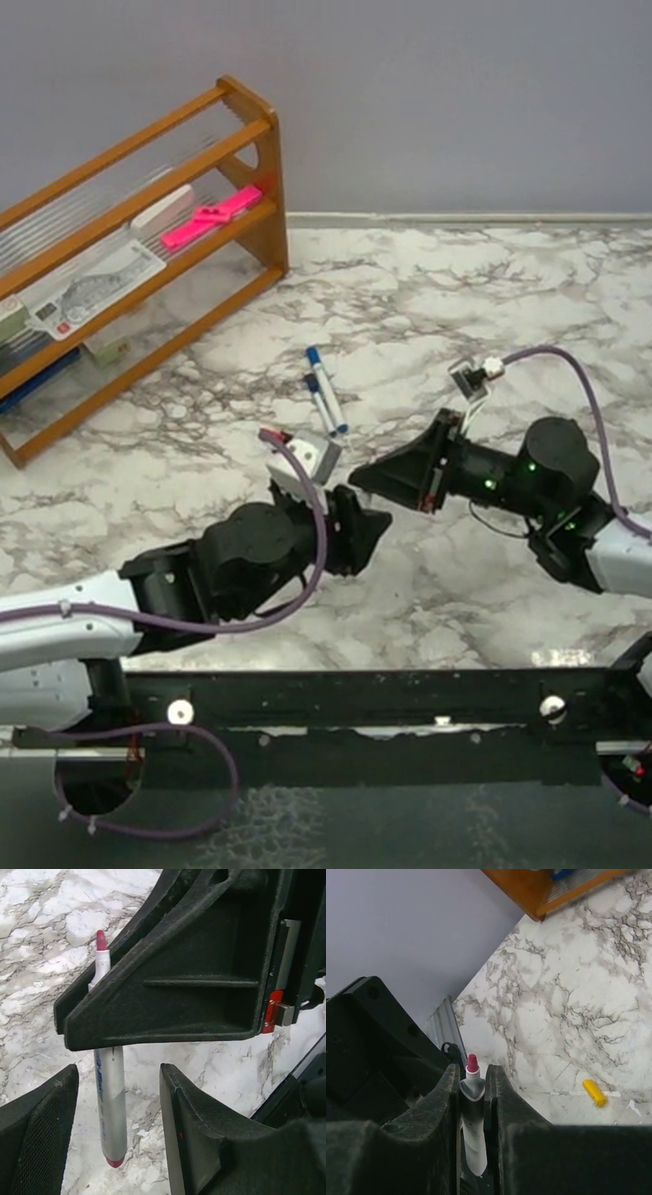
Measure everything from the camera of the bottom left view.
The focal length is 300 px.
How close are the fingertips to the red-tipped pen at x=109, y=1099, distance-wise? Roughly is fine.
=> approx. 2 centimetres
